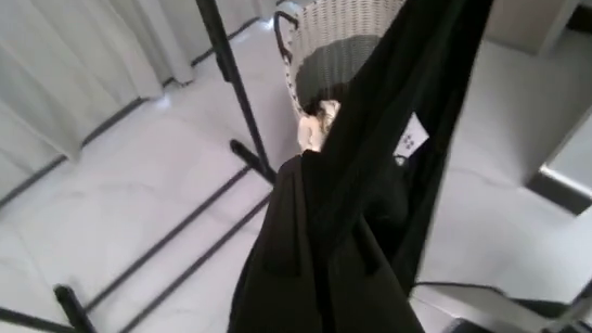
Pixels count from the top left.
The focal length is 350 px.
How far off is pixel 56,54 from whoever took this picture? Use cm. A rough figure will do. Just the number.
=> 119
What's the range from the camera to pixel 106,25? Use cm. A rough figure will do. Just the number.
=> 125
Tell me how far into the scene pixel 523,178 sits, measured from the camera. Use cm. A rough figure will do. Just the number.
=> 111
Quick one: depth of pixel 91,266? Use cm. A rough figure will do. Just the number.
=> 109
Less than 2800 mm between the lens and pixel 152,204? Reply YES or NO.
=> YES
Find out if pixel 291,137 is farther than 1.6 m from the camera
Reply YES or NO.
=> NO
